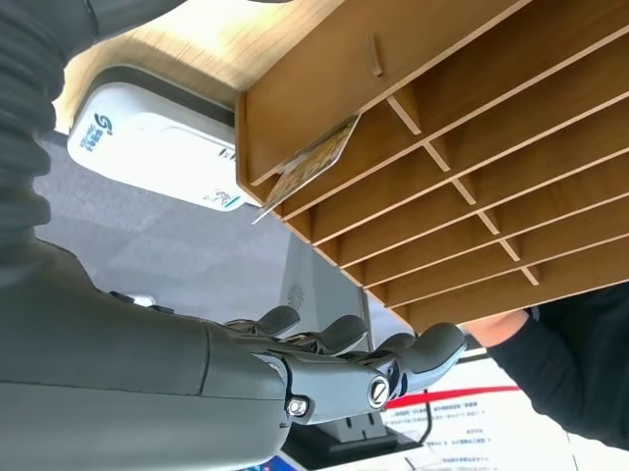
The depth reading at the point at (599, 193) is twenty-one centimetres.
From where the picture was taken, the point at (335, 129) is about twenty-one centimetres away.
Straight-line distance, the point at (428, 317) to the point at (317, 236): eleven centimetres.
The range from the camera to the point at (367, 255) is twenty-seven centimetres.
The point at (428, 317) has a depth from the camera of thirty-two centimetres.
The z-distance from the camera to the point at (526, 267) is twenty-five centimetres.
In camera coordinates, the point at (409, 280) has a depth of thirty-one centimetres.
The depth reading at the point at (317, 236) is twenty-seven centimetres.
